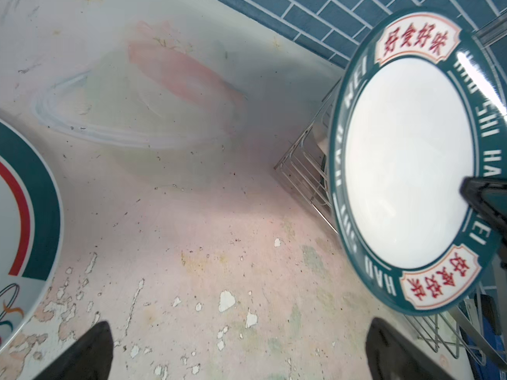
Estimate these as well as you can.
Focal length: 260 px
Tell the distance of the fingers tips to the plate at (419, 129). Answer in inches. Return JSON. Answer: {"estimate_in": 7.8}
